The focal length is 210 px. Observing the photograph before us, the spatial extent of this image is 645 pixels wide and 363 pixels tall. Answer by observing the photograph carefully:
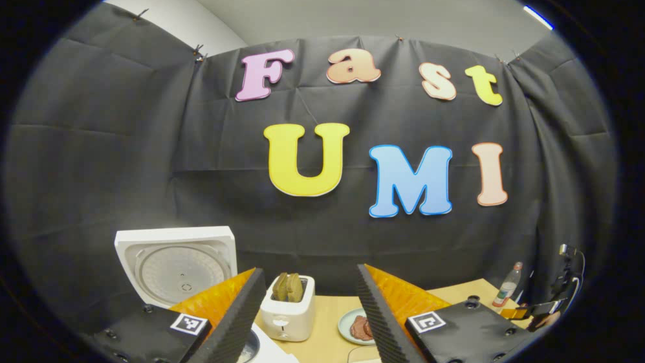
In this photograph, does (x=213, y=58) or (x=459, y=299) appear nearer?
(x=459, y=299)

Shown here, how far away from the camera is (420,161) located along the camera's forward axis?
0.76 m

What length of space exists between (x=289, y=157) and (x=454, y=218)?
2.475 ft

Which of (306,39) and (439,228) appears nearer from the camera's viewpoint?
(439,228)

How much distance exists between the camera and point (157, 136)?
73.7 cm

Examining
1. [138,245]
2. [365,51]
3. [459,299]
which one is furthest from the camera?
[365,51]

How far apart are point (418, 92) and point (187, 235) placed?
1.00 meters

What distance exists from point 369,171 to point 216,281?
673 millimetres

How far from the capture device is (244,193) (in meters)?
0.84

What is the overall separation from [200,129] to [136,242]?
0.83m

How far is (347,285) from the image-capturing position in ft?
2.58

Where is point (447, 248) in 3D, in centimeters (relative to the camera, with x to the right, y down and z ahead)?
(54.2, 32.3, 72.7)

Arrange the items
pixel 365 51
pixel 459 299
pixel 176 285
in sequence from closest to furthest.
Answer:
pixel 176 285 → pixel 459 299 → pixel 365 51

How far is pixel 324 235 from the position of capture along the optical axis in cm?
80.4

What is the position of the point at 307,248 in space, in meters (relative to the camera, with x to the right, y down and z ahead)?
(-0.058, 0.316, 0.808)

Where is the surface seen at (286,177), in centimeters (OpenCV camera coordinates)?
(-14.5, -1.8, 82.9)

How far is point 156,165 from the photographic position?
0.73 metres

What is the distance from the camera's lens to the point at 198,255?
1.115 ft

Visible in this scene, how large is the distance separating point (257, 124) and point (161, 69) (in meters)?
0.69

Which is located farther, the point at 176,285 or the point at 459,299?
the point at 459,299

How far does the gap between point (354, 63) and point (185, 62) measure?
99.8 cm

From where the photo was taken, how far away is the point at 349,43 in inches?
33.37

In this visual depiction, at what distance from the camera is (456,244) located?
2.352 feet
